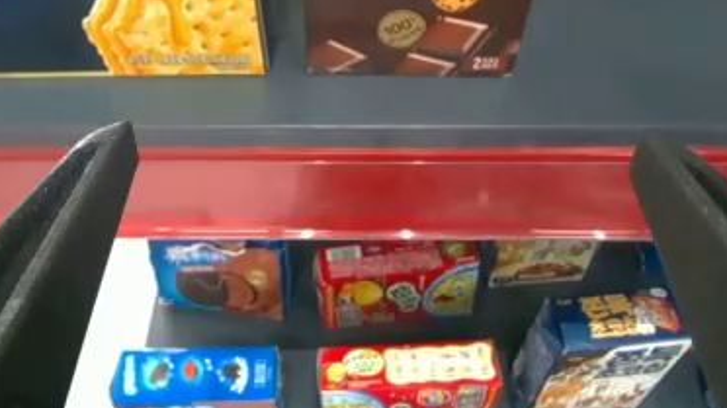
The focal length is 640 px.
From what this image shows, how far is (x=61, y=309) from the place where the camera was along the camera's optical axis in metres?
0.092

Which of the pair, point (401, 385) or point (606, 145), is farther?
point (401, 385)

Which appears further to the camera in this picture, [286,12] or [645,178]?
[286,12]

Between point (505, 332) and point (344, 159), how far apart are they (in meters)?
0.435

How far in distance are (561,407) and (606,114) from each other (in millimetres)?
371

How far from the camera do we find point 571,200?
0.279 meters

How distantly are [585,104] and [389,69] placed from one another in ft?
0.284

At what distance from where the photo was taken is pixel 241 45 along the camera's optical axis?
27.7 centimetres

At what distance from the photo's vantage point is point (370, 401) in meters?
0.555

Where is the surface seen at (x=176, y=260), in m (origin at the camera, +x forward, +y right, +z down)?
(0.621, -0.185, 0.056)

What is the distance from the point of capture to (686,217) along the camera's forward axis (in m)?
0.107

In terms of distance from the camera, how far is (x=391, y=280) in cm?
61.2

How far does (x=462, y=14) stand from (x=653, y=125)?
9.4 cm

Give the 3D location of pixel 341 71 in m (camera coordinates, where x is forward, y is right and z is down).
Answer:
(0.288, -0.010, -0.060)

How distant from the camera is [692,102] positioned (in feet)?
0.928

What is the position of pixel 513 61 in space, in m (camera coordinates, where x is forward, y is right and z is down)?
(0.285, 0.066, -0.063)

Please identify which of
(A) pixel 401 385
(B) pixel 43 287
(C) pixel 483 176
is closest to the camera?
(B) pixel 43 287

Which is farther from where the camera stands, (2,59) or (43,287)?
(2,59)

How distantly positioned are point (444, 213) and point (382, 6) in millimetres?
93

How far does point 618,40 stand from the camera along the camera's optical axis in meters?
0.308

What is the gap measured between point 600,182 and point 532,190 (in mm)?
28

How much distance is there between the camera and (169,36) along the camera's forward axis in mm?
273

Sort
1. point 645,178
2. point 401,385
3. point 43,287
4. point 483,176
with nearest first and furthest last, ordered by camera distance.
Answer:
1. point 43,287
2. point 645,178
3. point 483,176
4. point 401,385
